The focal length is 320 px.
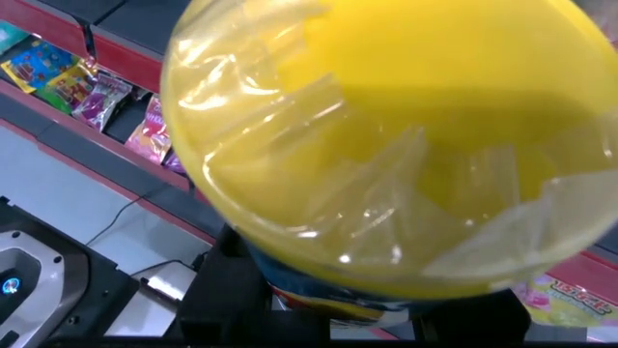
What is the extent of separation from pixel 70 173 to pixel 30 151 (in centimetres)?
20.3

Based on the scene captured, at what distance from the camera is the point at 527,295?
23.39 inches

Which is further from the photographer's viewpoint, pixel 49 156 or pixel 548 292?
pixel 49 156

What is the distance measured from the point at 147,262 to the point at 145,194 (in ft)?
0.79

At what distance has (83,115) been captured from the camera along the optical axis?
794mm

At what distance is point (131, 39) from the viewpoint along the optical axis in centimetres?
35.8

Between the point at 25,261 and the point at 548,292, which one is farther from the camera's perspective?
the point at 548,292

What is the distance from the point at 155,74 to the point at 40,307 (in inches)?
10.51

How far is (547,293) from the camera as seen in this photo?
0.56 meters

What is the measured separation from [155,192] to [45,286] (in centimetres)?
82.7

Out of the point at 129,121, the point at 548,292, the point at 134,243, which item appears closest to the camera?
the point at 548,292

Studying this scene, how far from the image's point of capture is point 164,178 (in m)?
0.77

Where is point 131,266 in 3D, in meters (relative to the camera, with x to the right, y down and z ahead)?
(-0.619, 0.320, 1.124)

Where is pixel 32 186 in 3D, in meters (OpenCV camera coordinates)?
(-1.045, 0.039, 1.211)

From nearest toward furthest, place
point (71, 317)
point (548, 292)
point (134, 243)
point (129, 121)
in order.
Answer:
1. point (71, 317)
2. point (548, 292)
3. point (129, 121)
4. point (134, 243)

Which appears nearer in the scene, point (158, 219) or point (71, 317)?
point (71, 317)

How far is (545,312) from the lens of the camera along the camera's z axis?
59.8cm

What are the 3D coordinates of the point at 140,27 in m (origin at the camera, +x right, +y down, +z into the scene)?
(-0.193, -0.172, 0.368)

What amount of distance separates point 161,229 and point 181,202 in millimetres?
151

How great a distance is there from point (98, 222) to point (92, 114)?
0.55 m

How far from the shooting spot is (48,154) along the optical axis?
1.24 m

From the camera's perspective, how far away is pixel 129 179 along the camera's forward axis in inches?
44.52

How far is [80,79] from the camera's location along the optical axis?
833 mm
